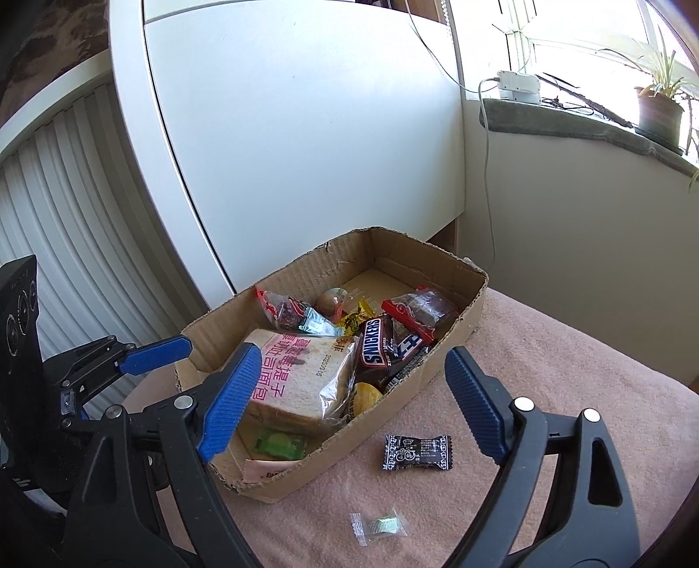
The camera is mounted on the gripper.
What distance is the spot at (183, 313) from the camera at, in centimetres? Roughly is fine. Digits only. 41
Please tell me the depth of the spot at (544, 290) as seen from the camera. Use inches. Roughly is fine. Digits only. 23
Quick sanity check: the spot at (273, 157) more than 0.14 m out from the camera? Yes
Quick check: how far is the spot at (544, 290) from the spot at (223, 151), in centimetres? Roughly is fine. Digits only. 75
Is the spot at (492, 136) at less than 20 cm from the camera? No
